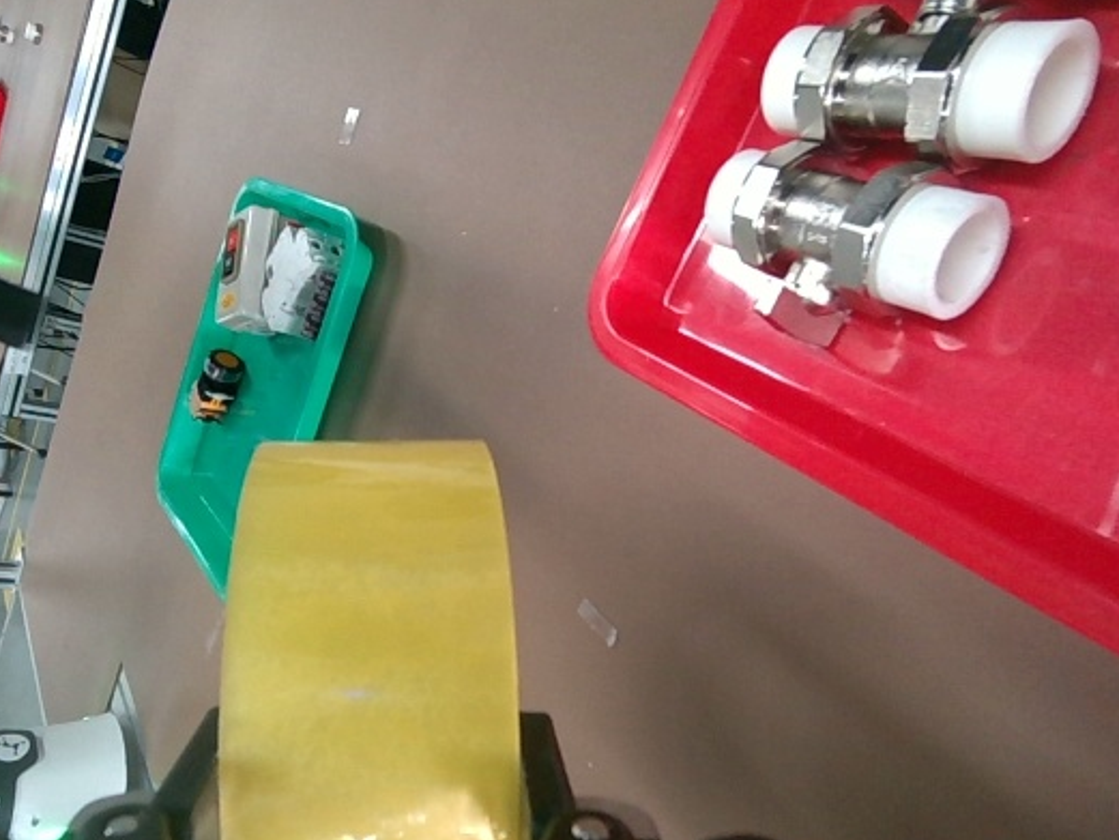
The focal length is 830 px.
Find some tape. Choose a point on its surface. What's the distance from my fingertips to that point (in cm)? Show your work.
Where the fingertips would meet: at (384, 757), depth ≈ 16.4 cm
Tape: at (370, 699), depth ≈ 12.8 cm
Ahead = object depth − fingertip depth = 12.8 − 16.4 = -3.6 cm
Right of the fingertips ≈ 0.0 cm
Down from the fingertips ≈ -2.2 cm
Distance = √(ahead² + right² + down²) = √((-3.6)² + 0.0² + (-2.2)²) = 4.2 cm
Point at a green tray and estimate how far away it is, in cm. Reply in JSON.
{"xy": [288, 381], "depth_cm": 70.6}
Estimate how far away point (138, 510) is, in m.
0.98
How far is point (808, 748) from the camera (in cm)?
31.9
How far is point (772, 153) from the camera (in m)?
0.32
